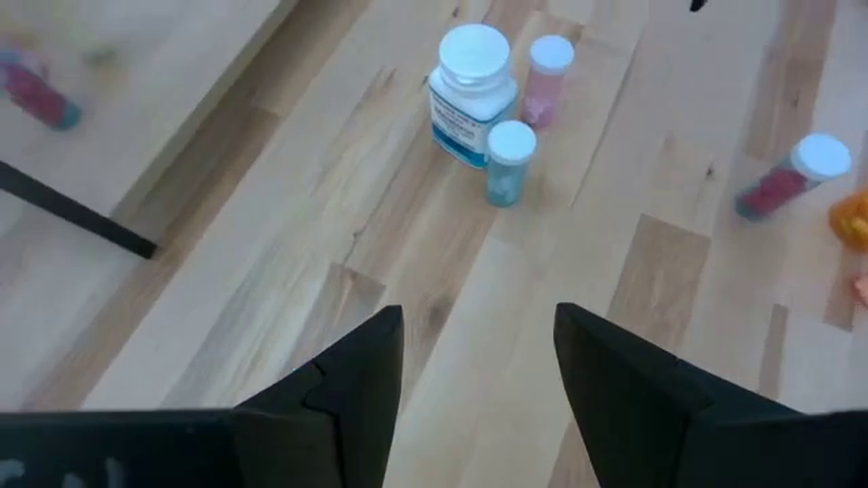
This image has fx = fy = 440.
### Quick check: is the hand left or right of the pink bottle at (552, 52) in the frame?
Left.

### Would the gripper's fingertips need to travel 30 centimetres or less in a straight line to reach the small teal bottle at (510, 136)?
Yes.

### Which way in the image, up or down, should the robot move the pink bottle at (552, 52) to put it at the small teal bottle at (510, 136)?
Down.

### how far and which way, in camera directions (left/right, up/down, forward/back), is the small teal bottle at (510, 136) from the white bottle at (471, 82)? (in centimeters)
Right: 2.3 centimetres; down: 2.7 centimetres; forward: 0.9 centimetres.

